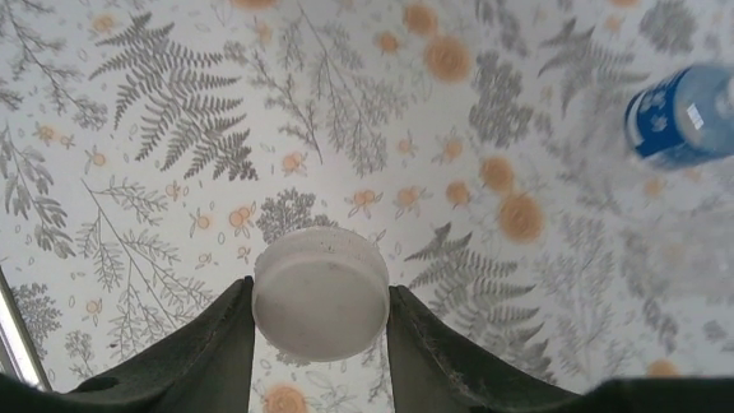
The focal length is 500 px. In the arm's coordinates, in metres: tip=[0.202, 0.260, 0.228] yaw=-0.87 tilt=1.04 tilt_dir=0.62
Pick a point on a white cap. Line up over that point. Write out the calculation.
White cap: at (320, 289)
Spot straight below the gripper: (322, 294)
Gap right in the picture ~ -0.002 m
Gap up in the picture ~ 0.001 m
Picture right, in the arm's axes = (cos(yaw), sin(yaw)) = (cos(-0.87), sin(-0.87)) = (0.645, -0.764)
Picture up, in the arm's axes = (-sin(yaw), cos(yaw)) = (0.764, 0.645)
Move = gap right * picture right + gap up * picture up = -0.002 * (0.645, -0.764) + 0.001 * (0.764, 0.645) = (-0.001, 0.002) m
New position = tip + move = (0.202, 0.260) + (-0.001, 0.002) = (0.201, 0.262) m
Distance to move = sqrt((-0.001)**2 + 0.002**2) = 0.002 m
Lined up before moving (within 0.02 m)? 0.002 < 0.02, so yes
